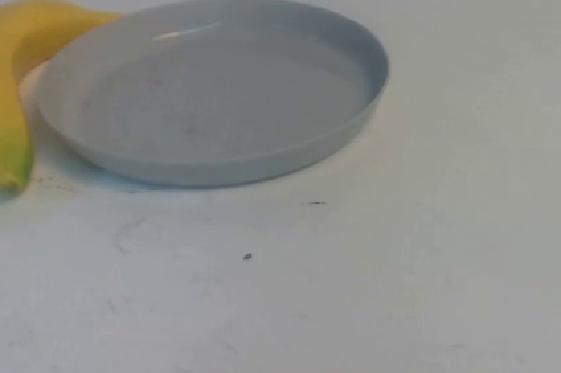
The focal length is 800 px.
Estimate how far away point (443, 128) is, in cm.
43.5
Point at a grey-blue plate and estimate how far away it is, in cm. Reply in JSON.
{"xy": [212, 90], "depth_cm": 45.0}
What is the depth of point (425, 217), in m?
0.372
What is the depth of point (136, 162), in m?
0.375
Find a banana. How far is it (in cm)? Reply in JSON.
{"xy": [13, 77], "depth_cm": 40.5}
